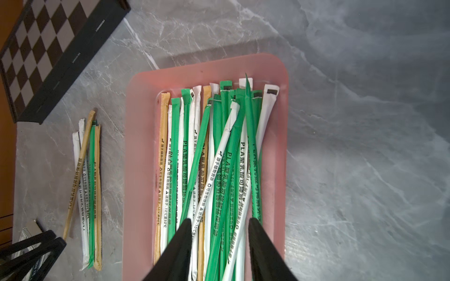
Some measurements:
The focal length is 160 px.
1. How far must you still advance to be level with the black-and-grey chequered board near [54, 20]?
~25.6 cm
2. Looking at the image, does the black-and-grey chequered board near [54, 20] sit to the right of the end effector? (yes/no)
no
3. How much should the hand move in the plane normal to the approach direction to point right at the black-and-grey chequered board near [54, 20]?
left: 28.5 cm, up: 13.5 cm
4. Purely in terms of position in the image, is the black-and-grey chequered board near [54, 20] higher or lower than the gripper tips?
higher
